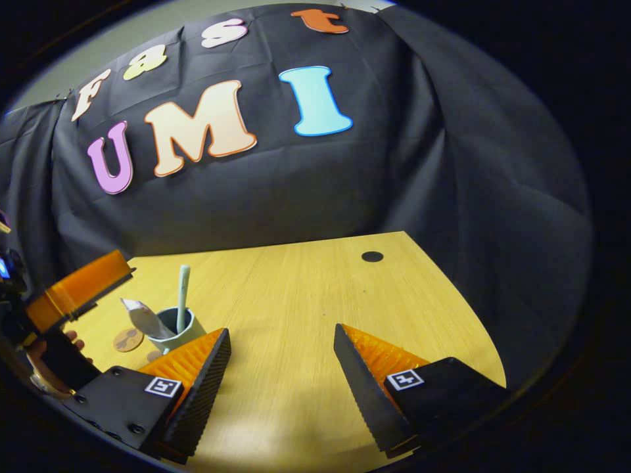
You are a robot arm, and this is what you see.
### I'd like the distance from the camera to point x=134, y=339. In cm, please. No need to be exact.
24 cm

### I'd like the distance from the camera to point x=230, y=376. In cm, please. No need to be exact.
20 cm

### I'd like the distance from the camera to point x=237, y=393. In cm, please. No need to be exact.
17 cm

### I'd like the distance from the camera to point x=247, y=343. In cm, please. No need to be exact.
26 cm

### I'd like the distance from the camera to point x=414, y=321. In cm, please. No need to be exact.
26 cm

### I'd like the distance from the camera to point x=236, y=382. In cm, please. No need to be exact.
19 cm

